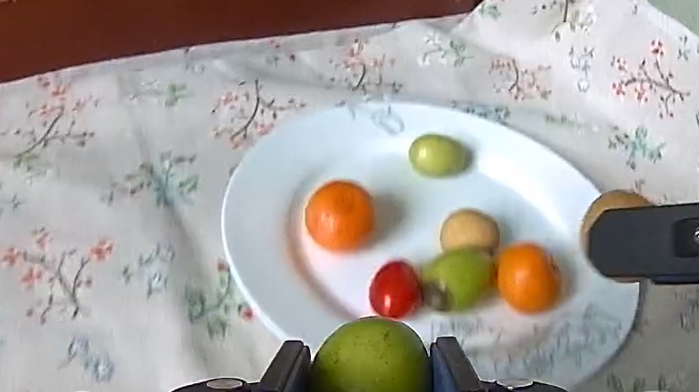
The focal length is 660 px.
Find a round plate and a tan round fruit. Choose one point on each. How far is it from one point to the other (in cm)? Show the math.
Round plate: at (302, 289), depth: about 27.7 cm
Tan round fruit: at (464, 229), depth: about 30.0 cm
Offset in the image plane: about 7.6 cm
Depth offset = 30.0 - 27.7 = 2.3 cm
Total distance = sqrt(offset in the image plane^2 + depth offset^2) = sqrt(7.6^2 + 2.3^2) = 7.9 cm
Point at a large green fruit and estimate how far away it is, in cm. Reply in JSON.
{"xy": [371, 378], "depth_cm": 13.6}
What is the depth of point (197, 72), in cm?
39.0
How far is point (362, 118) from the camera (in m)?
0.375
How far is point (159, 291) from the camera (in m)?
0.272
